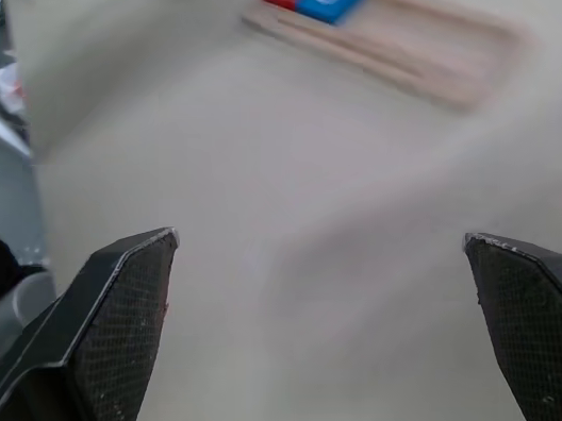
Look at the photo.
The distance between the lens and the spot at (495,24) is 21.0 centimetres.
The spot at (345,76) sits 22.4 centimetres from the camera.
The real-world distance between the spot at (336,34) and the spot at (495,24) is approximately 8.3 centimetres.
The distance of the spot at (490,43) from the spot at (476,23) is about 1.6 centimetres.
